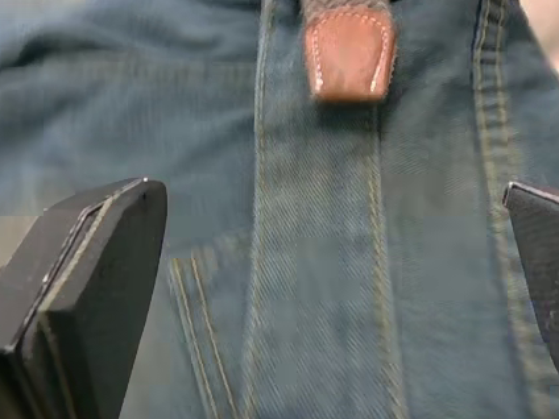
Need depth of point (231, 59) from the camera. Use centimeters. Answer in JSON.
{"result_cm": 21.8}

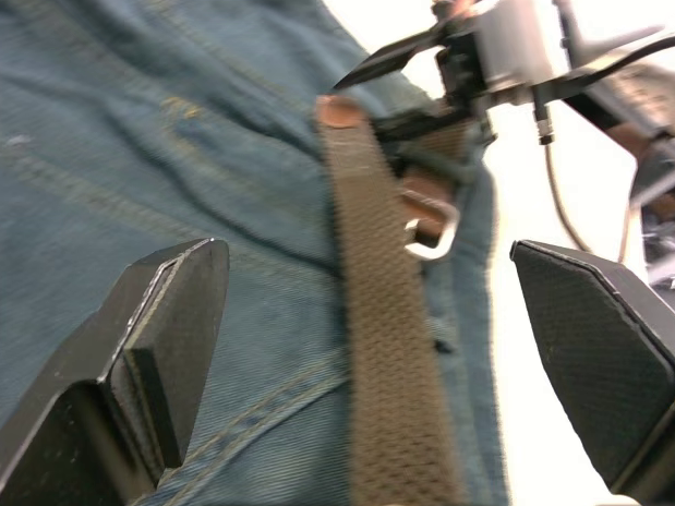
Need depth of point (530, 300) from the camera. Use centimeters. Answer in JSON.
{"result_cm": 9.6}

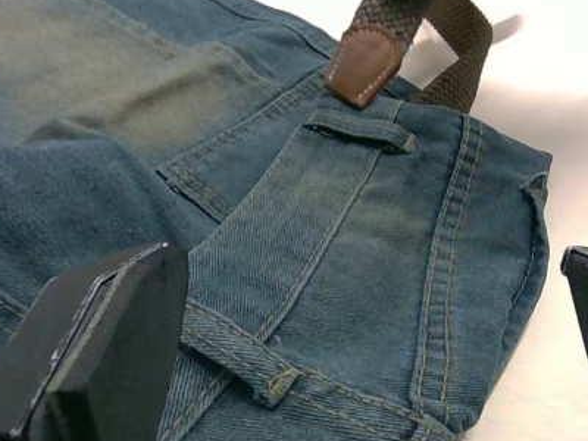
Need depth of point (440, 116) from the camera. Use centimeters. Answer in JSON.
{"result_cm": 29.3}

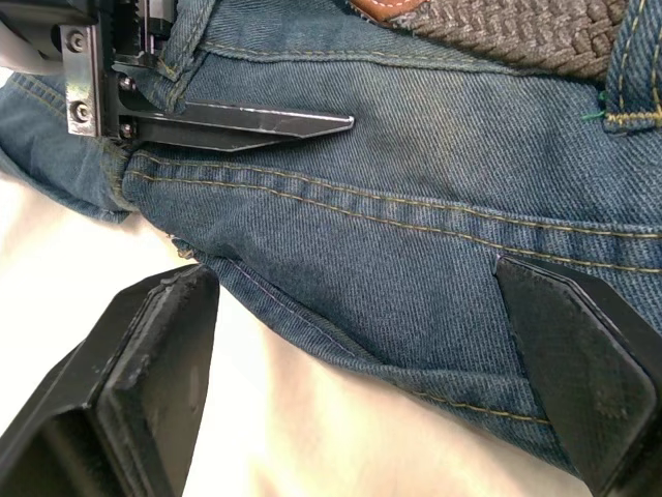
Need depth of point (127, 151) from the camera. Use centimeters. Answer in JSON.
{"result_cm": 14.8}

